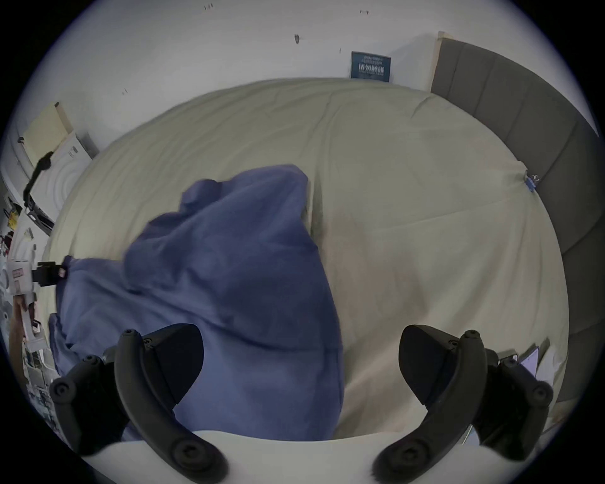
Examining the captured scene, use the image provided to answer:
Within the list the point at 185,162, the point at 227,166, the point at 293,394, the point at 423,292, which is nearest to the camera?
the point at 293,394

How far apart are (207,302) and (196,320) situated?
0.121ft

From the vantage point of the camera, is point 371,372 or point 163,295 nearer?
point 371,372

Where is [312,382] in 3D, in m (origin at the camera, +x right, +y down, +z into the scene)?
(0.007, 0.104, 0.106)

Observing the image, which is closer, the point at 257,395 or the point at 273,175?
the point at 257,395

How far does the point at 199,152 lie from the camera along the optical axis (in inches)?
9.78

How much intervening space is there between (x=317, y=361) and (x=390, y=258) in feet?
0.34

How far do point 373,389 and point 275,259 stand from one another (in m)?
0.14

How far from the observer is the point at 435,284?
0.416ft

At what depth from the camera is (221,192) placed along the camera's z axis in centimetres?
19.4

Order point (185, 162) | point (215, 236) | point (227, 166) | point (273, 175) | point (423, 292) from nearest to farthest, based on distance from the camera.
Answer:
1. point (423, 292)
2. point (215, 236)
3. point (273, 175)
4. point (227, 166)
5. point (185, 162)

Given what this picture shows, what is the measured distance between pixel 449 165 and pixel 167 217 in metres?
0.39

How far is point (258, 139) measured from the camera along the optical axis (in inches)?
9.55

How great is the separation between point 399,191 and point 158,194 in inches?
13.02

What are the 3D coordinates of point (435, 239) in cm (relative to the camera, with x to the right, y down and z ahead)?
(12.9, -0.3, 14.4)

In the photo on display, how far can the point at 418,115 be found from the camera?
26.4cm

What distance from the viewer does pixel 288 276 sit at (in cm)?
14.4

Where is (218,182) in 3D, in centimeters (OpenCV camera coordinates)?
(-10.6, -7.5, 20.2)

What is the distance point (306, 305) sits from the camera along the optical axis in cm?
13.3

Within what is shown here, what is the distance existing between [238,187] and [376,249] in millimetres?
159

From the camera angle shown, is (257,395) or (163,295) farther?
(163,295)

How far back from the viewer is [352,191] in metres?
0.18

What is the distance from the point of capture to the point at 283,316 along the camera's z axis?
0.13m
